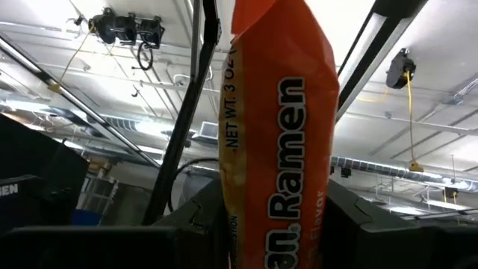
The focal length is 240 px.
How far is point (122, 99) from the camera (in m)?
3.860
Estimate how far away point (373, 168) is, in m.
4.101
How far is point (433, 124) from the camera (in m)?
3.119
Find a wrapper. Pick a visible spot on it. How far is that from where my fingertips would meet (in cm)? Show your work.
Where the fingertips would meet: at (263, 176), depth ≈ 10.9 cm
Wrapper: at (276, 149), depth ≈ 6.8 cm
Ahead = object depth - fingertip depth = 6.8 - 10.9 = -4.1 cm
Right of the fingertips ≈ 0.0 cm
Down from the fingertips ≈ -1.5 cm
Straight-line distance = √(ahead² + right² + down²) = √((-4.1)² + 0.0² + (-1.5)²) = 4.4 cm
